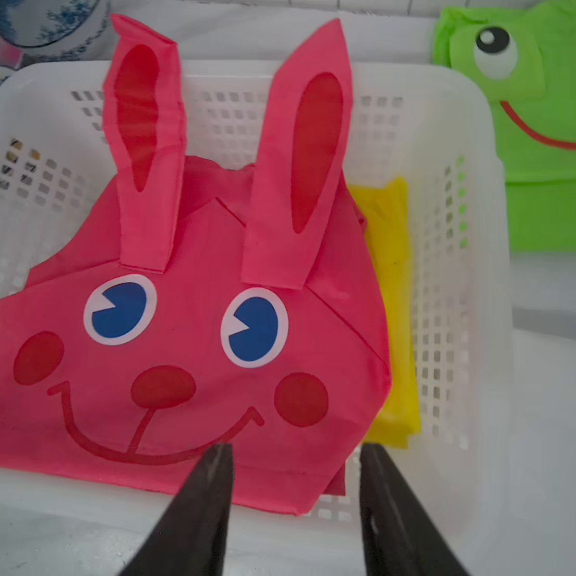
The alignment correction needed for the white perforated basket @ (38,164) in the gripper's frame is 20.9 centimeters left and 2.9 centimeters up.
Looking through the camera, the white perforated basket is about 28.0 centimeters away.
